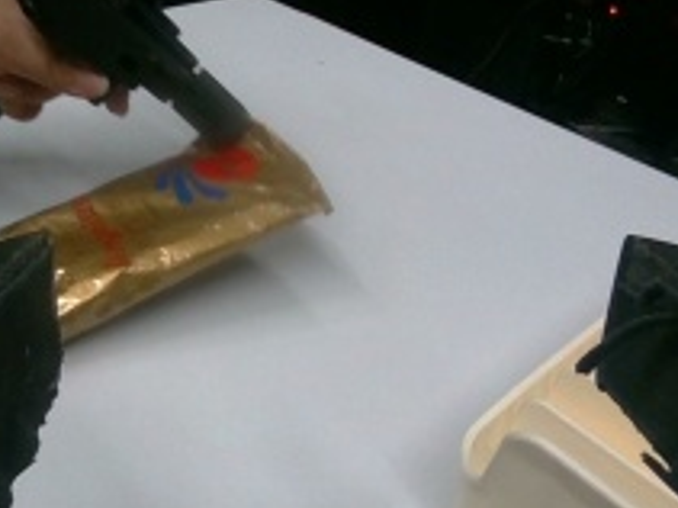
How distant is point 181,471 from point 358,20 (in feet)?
5.23

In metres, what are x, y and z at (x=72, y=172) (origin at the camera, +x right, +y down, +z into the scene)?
(-0.169, -0.052, 0.426)

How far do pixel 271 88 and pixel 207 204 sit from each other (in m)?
0.26

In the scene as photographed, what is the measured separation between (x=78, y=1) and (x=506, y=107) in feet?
1.31

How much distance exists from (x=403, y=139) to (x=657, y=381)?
44.8 cm

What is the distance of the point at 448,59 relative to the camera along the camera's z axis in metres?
1.66

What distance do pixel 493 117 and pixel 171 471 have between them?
0.42 metres

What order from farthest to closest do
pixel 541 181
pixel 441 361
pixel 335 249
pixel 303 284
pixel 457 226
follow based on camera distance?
pixel 541 181 → pixel 457 226 → pixel 335 249 → pixel 303 284 → pixel 441 361

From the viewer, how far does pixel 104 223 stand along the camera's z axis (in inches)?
12.55

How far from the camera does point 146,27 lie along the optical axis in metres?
0.34

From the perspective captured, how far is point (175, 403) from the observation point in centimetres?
29.7

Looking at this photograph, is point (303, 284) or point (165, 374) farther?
point (303, 284)

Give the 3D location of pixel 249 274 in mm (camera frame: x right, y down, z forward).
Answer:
(-49, 11, 374)

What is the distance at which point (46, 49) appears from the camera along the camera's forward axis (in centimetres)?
31.8

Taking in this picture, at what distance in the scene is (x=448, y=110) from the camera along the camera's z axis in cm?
58.1

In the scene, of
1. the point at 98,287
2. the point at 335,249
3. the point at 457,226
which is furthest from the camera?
the point at 457,226

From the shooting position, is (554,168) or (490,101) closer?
(554,168)

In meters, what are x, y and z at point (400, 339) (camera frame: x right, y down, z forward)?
(0.029, 0.042, 0.353)

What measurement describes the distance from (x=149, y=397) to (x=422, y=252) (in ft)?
0.62

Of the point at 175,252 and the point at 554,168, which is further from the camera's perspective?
the point at 554,168

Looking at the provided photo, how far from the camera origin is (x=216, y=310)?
1.142ft

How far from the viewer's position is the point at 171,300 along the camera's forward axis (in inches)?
13.72

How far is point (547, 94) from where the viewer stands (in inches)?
77.06
